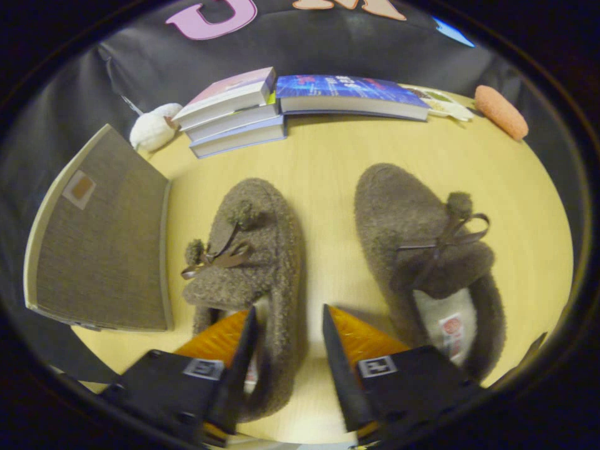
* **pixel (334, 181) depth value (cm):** 23.0
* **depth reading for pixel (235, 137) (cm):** 27.7
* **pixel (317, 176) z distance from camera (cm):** 23.8
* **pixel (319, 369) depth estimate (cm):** 13.8
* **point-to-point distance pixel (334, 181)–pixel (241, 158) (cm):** 14.8
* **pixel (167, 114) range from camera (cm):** 37.4
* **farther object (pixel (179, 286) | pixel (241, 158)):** pixel (241, 158)
